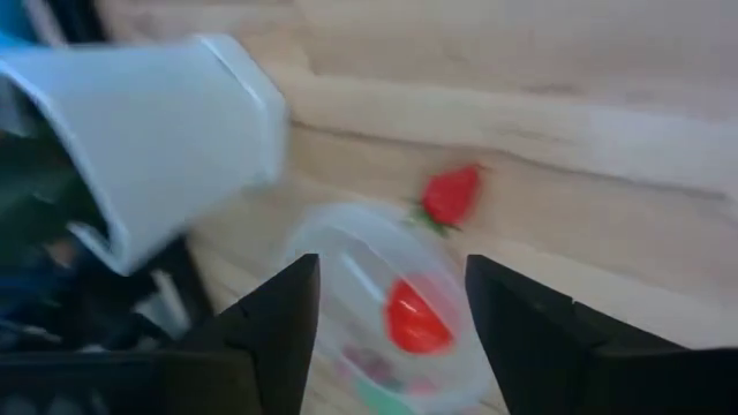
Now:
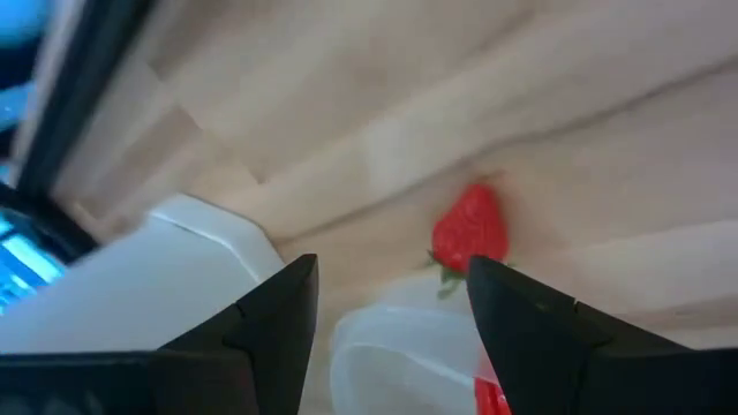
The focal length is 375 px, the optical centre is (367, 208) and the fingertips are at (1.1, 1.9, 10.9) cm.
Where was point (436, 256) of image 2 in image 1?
[423, 202]
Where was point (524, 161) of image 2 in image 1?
[508, 171]
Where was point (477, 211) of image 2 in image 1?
[464, 185]
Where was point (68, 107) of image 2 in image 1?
out of view
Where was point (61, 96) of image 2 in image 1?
out of view
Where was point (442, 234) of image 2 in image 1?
[432, 188]
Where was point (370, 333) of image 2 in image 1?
[346, 223]
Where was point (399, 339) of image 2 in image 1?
[366, 235]
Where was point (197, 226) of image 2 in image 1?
[239, 74]
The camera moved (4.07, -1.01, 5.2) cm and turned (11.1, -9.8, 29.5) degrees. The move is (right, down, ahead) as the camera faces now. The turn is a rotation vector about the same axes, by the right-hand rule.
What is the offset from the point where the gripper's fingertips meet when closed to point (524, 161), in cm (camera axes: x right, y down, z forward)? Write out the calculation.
In image 1: (508, 171)
Lens distortion: small
Without the rotation = (508, 171) rotated by (-11.1, 9.8, -29.5) degrees = (559, 155)
Parallax in x = 559 − 524 = 35 px
Pixels from centre = 559 − 367 = 192 px
Depth = (focal length × move right − pixels from centre × move ahead) ÷ parallax = (375 × 4.07 − 192 × 5.2) ÷ 35 = (1526.25 − 998.4) ÷ 35 = 527.85 ÷ 35 = 15.1 cm
Right of the camera = (x − centre x) × depth ÷ focal length = (524 − 367) × 15.1 ÷ 375 = 6.3 cm
Down from the camera = (y − centre y) × depth ÷ focal length = (161 − 208) × 15.1 ÷ 375 = -1.9 cm
From the fingertips = (right, down, depth) − fingertips = (6.3, -1.9, 15.1) − (1.1, 1.9, 10.9) = (5.2, -3.8, 4.2) cm
Between the fingers? no
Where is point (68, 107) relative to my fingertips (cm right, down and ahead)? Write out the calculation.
In image 1: out of view, so can't triangulate
Depth by eye ≈ 24.3 cm
Right of the camera ≈ -19.7 cm
Down from the camera ≈ -6.6 cm
From the fingertips = (right, down, depth) − fingertips = (-19.7, -6.6, 24.3) − (1.1, 1.9, 10.9) = (-20.8, -8.5, 13.4) cm
Between the fingers? no
